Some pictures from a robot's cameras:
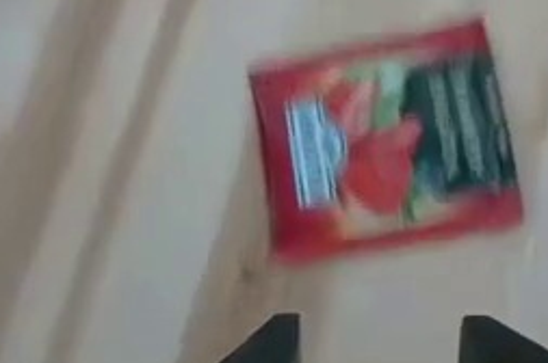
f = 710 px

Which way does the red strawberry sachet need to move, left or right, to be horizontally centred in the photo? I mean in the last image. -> left
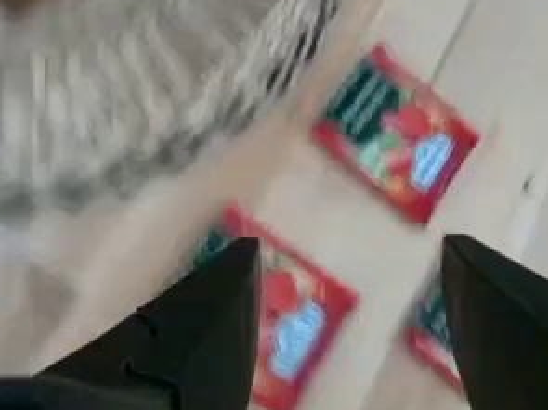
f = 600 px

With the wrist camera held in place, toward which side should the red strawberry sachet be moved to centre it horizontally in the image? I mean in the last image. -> left
